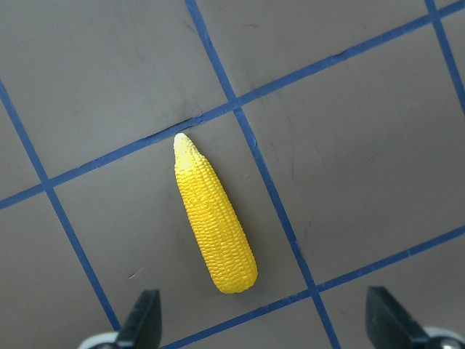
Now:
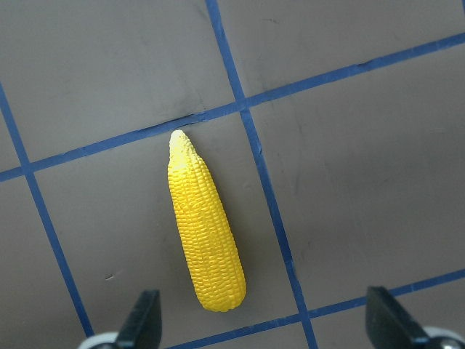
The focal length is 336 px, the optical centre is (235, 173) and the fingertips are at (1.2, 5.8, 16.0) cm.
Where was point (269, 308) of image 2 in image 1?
[281, 287]
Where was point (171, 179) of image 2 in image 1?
[179, 178]
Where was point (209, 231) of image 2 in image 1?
[218, 220]
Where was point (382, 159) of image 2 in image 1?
[366, 138]
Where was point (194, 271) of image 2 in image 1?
[208, 258]
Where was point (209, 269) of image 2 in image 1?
[222, 254]
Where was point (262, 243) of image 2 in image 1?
[267, 227]
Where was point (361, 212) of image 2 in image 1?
[353, 188]
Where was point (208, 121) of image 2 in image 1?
[205, 122]
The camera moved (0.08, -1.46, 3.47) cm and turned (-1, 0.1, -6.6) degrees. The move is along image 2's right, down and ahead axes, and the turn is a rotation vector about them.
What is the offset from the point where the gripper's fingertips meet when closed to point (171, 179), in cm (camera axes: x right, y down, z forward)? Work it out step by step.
In image 1: (179, 178)
Lens distortion: small, but there's too little parallax to triangulate reliably
Estimated depth ≈ 32.0 cm
Right of the camera = (x − centre x) × depth ÷ focal length = (171 − 235) × 32.0 ÷ 336 = -6.1 cm
Down from the camera = (y − centre y) × depth ÷ focal length = (179 − 173) × 32.0 ÷ 336 = 0.6 cm
From the fingertips = (right, down, depth) − fingertips = (-6.1, 0.6, 32.0) − (1.2, 5.8, 16.0) = (-7.3, -5.2, 16.0) cm
Would the fingertips close on that exact spot? no
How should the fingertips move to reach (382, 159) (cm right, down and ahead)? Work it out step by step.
In image 1: (366, 138)
Lens distortion: small
Corrected for the turn = (366, 138) rotated by (1, -0.1, 6.6) degrees = (369, 147)
Disparity in x = 369 − 382 = -13 px
Pixels from centre = 369 − 235 = 134 px
Depth = (focal length × move right − pixels from centre × move ahead) ÷ disparity = (336 × 0.08 − 134 × 3.47) ÷ (-13) = (26.88 − 464.98) ÷ (-13) = -438.1 ÷ (-13) = 33.7 cm
Right of the camera = (x − centre x) × depth ÷ focal length = (382 − 235) × 33.7 ÷ 336 = 14.7 cm
Down from the camera = (y − centre y) × depth ÷ focal length = (159 − 173) × 33.7 ÷ 336 = -1.4 cm
From the fingertips = (right, down, depth) − fingertips = (14.7, -1.4, 33.7) − (1.2, 5.8, 16.0) = (13.5, -7.2, 17.7) cm
Would the fingertips close on that exact spot? no
